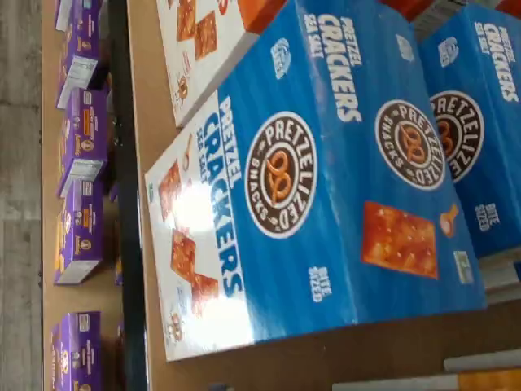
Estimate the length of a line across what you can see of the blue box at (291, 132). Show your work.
Physical span ~ 14.0 cm
Edges: (273, 21), (325, 329)
Apparent span = sqrt((325 - 273)**2 + (329 - 21)**2) = 312 px
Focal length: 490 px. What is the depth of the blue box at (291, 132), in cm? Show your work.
Depth = focal length * physical span / apparent span = 490 * 14.0 / 312 = 22.0 cm
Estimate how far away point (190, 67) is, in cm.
38.2
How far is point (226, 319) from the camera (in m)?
0.26
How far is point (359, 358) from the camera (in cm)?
42.8
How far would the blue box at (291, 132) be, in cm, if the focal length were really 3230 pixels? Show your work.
Depth = focal length * physical span / apparent span = 3230 * 14.0 / 312 = 144.9 cm
